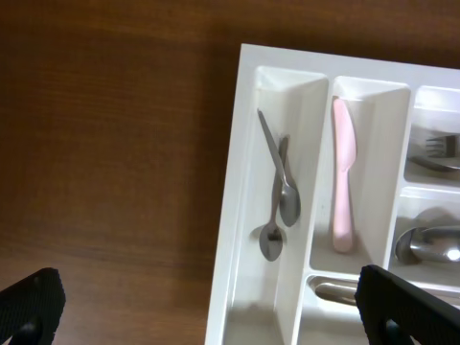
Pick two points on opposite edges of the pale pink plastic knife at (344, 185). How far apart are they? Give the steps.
Physical span ≈ 17.1 cm
Opposite edges: (344, 103), (344, 252)
Span in the image = 252 − 103 = 149 px
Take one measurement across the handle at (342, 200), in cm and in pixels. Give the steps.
Physical span ≈ 9.3 cm
Opposite edges: (342, 172), (342, 252)
Span in the image = 252 − 172 = 80 px
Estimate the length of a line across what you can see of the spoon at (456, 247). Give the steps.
Physical span ≈ 3.8 cm
Opposite edges: (456, 226), (457, 261)
Span in the image = √((457 − 456)² + (261 − 226)²) = 35 px
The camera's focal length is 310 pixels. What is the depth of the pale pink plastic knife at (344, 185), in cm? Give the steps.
Depth = focal length × physical span ÷ span in the image = 310 × 17.1 ÷ 149 = 35.6 cm
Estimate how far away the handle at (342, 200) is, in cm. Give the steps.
Depth = focal length × physical span ÷ span in the image = 310 × 9.3 ÷ 80 = 36.0 cm
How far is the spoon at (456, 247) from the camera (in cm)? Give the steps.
Depth = focal length × physical span ÷ span in the image = 310 × 3.8 ÷ 35 = 33.7 cm
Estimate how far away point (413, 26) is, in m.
0.346
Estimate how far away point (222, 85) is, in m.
0.356
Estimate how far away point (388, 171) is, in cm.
32.4
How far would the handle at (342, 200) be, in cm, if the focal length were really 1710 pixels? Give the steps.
Depth = focal length × physical span ÷ span in the image = 1710 × 9.3 ÷ 80 = 198.8 cm
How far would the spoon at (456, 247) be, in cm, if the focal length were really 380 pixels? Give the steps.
Depth = focal length × physical span ÷ span in the image = 380 × 3.8 ÷ 35 = 41.3 cm
